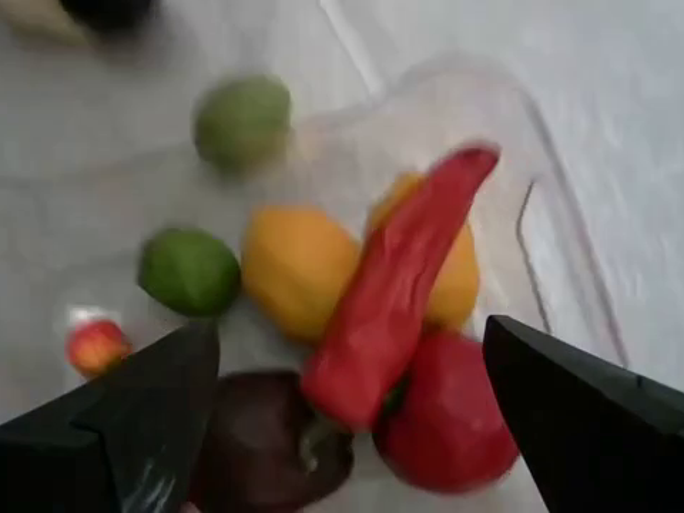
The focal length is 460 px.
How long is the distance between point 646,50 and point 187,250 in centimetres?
29.1

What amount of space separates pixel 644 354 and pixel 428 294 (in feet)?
0.464

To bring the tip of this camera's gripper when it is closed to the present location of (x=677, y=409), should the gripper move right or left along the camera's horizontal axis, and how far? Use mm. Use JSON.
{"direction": "right", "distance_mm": 44}

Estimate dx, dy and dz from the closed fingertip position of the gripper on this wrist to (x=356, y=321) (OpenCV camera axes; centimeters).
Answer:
(0.3, 0.5, 6.3)

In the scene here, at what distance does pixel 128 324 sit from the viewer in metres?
0.261

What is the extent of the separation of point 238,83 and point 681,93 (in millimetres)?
255

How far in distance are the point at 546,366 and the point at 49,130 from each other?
332 millimetres

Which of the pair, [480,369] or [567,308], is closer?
[480,369]

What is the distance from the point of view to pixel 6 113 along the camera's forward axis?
0.989 feet

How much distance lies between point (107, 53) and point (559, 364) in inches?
13.44

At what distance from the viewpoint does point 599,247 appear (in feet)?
0.855

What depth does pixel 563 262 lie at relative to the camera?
259 mm

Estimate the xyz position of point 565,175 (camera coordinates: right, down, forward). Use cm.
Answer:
(12.6, -4.6, 27.2)

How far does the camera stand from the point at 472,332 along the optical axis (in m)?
0.251

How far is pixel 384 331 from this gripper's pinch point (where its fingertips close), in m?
0.064

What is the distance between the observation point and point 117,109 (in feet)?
0.976

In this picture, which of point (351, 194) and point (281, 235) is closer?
point (281, 235)

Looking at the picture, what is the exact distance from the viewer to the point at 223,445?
176mm

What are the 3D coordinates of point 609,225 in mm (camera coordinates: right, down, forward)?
(146, -17, 264)

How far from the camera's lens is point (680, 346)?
24.6cm

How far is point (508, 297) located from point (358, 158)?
0.116m

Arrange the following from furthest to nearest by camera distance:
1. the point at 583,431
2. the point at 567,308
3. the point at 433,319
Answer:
the point at 567,308 → the point at 433,319 → the point at 583,431

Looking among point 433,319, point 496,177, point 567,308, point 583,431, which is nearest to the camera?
point 583,431

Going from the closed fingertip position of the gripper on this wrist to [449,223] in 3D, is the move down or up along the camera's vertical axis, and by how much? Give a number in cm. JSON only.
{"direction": "up", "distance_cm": 3.2}

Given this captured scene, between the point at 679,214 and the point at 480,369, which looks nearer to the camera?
the point at 480,369

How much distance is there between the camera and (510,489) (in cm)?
23.2

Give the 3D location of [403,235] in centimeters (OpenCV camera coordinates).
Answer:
(2.3, -0.8, 18.1)
